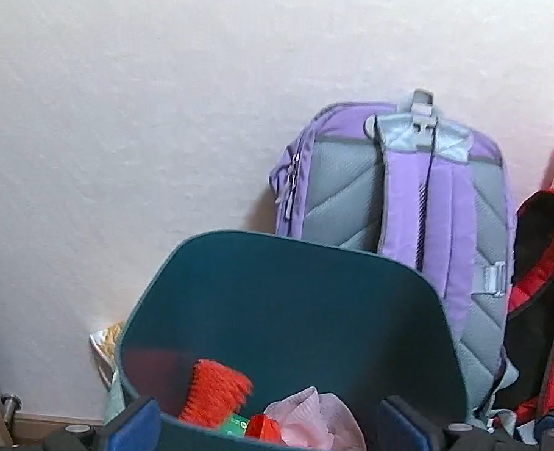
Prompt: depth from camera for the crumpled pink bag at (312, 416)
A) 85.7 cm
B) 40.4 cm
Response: B

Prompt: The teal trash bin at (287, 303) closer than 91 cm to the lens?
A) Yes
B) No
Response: A

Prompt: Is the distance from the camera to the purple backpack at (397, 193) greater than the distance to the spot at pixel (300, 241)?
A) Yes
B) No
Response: A

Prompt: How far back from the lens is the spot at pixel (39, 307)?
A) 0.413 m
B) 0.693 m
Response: B

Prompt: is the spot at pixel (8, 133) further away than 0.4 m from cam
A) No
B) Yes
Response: B

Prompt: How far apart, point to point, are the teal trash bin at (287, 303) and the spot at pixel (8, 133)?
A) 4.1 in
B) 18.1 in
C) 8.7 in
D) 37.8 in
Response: B

